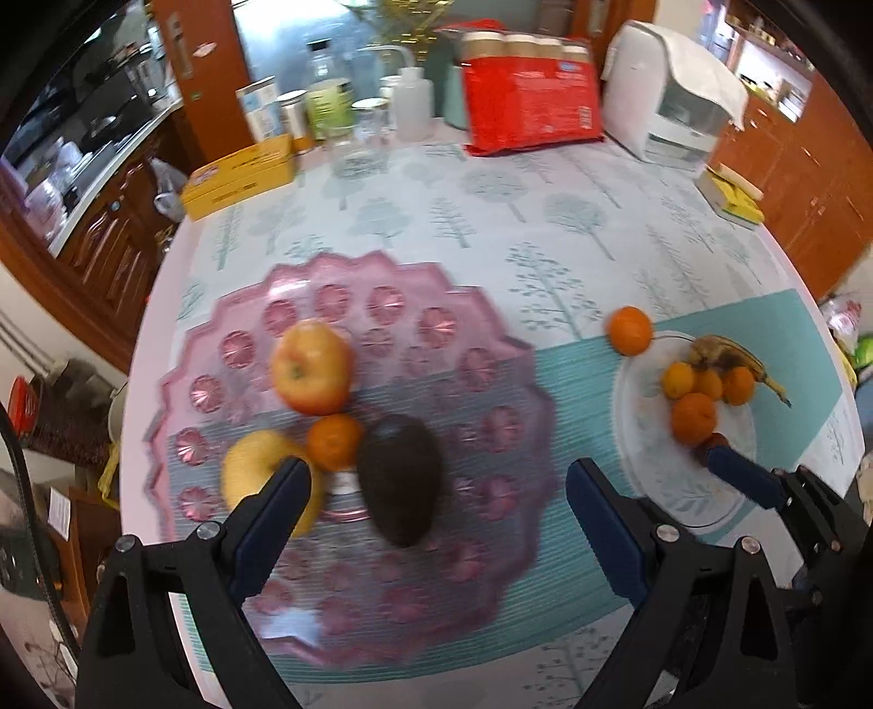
- With the banana as the goal, is the required motion of the avocado to the left or to the right in the image?
- Right
- For the banana to reach the white plate at column 662, row 471, which vertical direction in the image does it need to move?
- Down
- When the white plate at column 662, row 471 is moved to the avocado, does it go right or left in the photo?
- Left
- Is the avocado less than 0.1 m in width? (yes/no)
- Yes
- The banana is fixed in place; which horizontal direction should the pink scalloped plastic tray at column 344, row 599 be shifted to reach it?
- Right
- To head to the white plate at column 662, row 471, should the pink scalloped plastic tray at column 344, row 599 move down or up in the image?
- Up
- In the picture, does the path from the pink scalloped plastic tray at column 344, row 599 to the avocado go down or up?
- Up
